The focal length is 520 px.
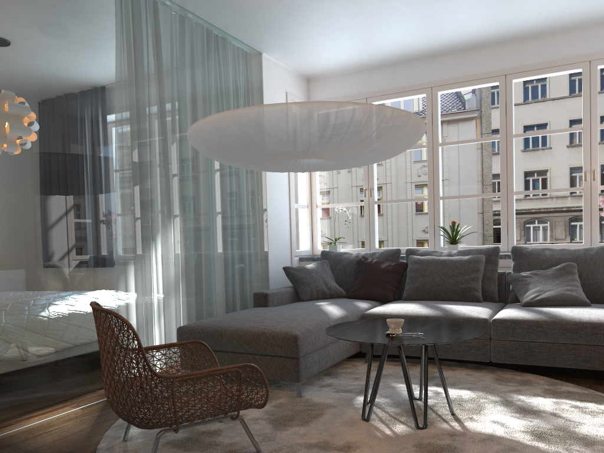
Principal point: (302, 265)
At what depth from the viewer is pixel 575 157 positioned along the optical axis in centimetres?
5238

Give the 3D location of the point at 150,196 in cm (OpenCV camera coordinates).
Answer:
(-107, -49, 367)

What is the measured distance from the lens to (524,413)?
110 inches

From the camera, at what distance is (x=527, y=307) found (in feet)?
12.5

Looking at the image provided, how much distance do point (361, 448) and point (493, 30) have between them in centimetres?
394

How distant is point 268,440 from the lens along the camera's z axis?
8.23 ft

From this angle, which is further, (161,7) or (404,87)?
(404,87)

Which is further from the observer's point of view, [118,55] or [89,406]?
[118,55]

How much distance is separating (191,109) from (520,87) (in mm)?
59196

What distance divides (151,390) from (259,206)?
307cm

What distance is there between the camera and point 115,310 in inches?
134

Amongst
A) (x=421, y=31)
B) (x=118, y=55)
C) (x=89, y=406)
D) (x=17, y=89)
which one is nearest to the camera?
(x=17, y=89)

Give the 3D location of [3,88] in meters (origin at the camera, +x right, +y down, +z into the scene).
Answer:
(-1.57, -0.93, 2.74)

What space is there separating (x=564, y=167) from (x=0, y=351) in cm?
5872

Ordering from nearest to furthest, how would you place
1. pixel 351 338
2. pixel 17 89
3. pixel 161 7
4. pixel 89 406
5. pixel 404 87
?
pixel 351 338, pixel 17 89, pixel 89 406, pixel 161 7, pixel 404 87

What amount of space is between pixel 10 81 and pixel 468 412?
9.93 ft

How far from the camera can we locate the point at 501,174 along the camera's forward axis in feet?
16.2

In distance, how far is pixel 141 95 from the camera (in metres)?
3.61

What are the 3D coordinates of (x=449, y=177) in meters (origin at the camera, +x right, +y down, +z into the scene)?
(16.79, -9.99, 59.27)

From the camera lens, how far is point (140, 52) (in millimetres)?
3604

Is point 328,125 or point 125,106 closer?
point 328,125

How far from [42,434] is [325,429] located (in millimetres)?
1469

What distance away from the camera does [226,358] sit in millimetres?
3447
